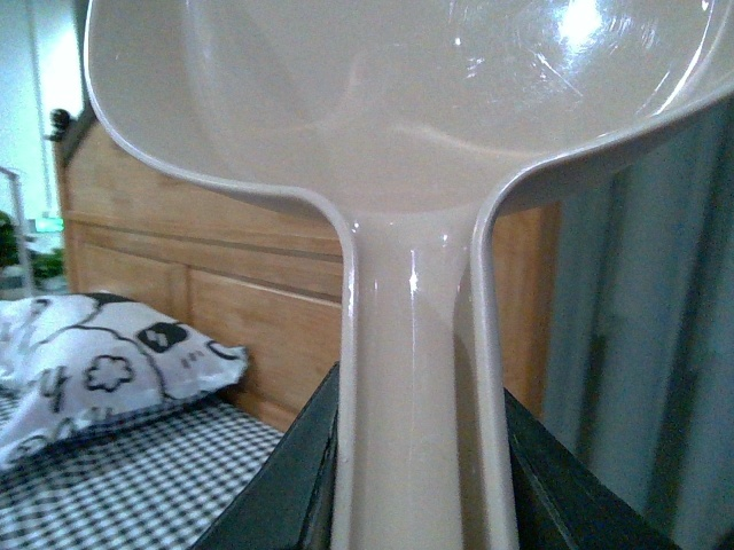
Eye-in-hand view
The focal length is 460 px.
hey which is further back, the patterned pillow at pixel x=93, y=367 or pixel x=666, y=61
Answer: patterned pillow at pixel x=93, y=367
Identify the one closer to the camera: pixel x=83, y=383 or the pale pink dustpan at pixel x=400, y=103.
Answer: pale pink dustpan at pixel x=400, y=103
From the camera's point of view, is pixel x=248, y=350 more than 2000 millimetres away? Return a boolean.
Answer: false
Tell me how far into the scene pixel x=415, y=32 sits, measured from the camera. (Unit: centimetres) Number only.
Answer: 17.8
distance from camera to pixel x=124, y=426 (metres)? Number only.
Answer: 0.730
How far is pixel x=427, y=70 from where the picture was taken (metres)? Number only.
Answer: 0.174
